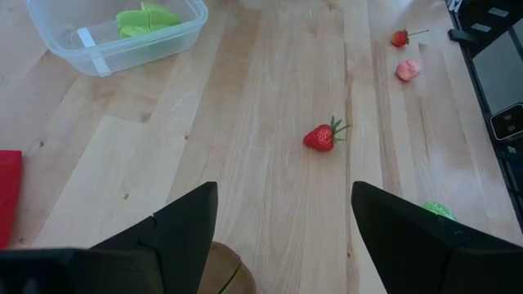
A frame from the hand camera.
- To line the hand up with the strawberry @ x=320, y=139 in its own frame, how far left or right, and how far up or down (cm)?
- 5.4 cm right / 3.6 cm down.
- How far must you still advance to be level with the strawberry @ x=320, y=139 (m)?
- Roughly 0.189 m.
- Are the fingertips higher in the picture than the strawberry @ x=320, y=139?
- No.
